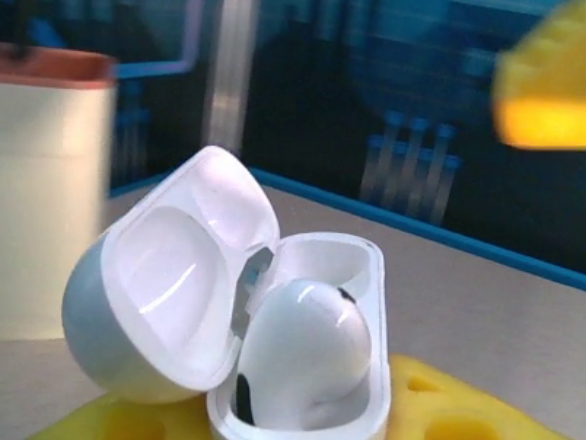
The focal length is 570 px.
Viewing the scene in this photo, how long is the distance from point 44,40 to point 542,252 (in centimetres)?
65.9

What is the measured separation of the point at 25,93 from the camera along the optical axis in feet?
1.163

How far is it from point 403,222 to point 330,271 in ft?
2.385

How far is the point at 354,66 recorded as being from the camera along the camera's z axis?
798mm

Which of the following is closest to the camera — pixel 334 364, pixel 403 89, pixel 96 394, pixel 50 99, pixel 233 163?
pixel 334 364

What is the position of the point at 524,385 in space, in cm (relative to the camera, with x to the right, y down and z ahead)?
(19.3, 13.8, 47.9)

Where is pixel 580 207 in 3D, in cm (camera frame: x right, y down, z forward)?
(36.3, -1.6, 71.1)

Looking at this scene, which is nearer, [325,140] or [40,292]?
[40,292]

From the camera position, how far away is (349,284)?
9.9 centimetres

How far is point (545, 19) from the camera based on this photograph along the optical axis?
2.195 ft

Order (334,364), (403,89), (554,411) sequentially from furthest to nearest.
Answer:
1. (403,89)
2. (554,411)
3. (334,364)

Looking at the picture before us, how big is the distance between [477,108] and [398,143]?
0.118m

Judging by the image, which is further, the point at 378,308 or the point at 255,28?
the point at 255,28

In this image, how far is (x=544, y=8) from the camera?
0.667 m

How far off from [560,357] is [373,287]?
0.512 metres

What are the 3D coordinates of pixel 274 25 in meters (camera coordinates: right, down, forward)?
(-0.027, -0.292, 0.837)

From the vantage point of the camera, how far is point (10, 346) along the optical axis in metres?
0.427

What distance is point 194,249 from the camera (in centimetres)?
7.9

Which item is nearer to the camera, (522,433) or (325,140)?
(522,433)

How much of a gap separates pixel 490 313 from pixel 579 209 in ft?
0.767

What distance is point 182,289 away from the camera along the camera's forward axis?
0.071 m

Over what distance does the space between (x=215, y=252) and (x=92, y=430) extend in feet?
0.093

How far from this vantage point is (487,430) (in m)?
0.069
